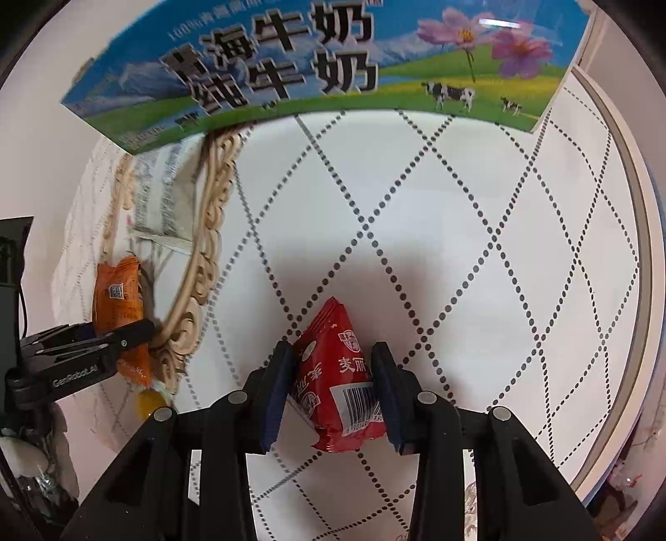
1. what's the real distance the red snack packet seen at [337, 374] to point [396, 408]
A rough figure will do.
approx. 30 mm
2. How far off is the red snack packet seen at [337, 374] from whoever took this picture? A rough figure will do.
approx. 97 mm
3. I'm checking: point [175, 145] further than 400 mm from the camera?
no
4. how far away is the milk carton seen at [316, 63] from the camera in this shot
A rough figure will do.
approx. 101 mm
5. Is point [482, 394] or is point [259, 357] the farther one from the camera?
point [259, 357]
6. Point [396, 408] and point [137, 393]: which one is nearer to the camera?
point [396, 408]
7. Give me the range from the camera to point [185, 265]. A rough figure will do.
approx. 159 mm
